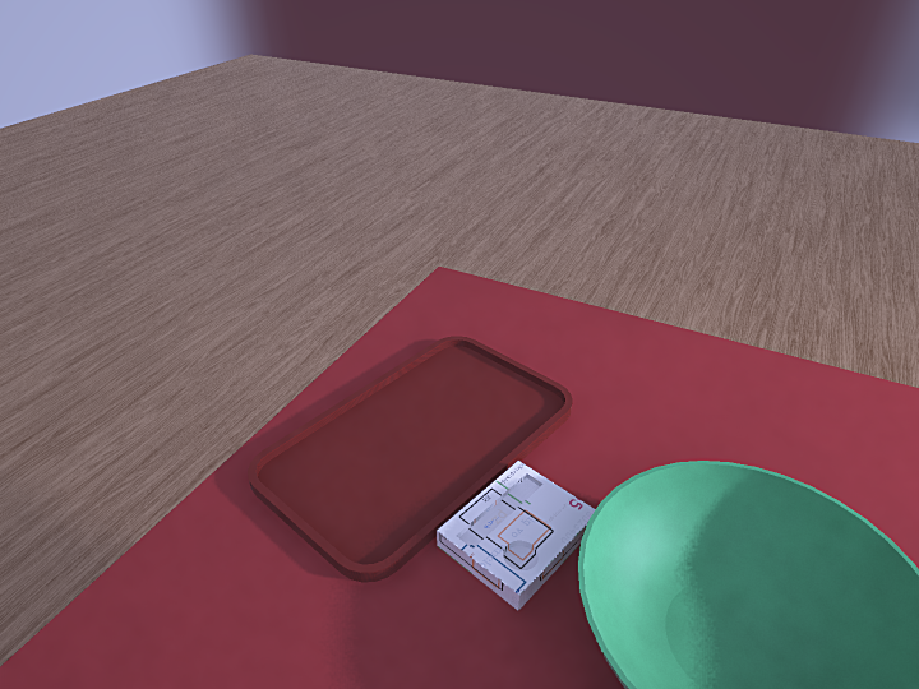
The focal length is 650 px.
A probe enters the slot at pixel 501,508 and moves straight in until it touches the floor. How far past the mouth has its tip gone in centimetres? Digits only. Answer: 0.5
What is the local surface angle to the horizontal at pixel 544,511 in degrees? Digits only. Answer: 0
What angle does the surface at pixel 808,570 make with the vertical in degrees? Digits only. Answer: 50
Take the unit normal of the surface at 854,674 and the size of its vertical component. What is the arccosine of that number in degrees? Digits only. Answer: 32
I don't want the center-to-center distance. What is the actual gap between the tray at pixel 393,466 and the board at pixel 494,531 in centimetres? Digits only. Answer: 0.6
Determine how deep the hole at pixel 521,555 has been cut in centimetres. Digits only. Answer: 0.6
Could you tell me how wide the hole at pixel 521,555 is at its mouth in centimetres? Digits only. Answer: 2.3
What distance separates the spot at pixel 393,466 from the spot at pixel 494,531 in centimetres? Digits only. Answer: 10.3
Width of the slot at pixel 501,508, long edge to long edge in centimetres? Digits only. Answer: 1.5
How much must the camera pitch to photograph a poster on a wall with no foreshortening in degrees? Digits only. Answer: 36
